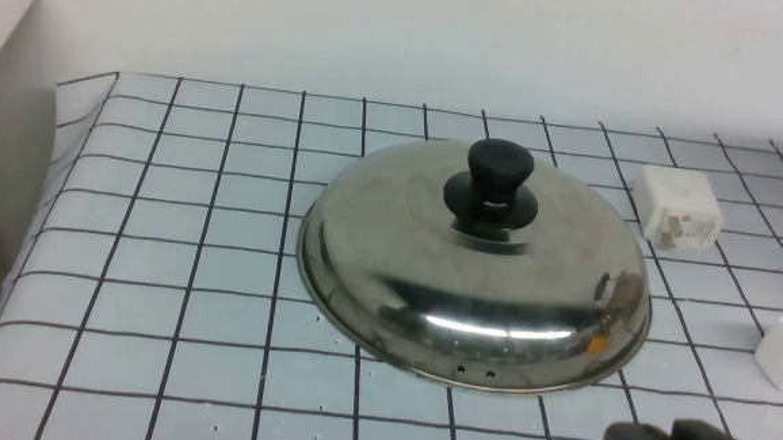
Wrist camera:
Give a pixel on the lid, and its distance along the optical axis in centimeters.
(476, 272), 45.7 cm
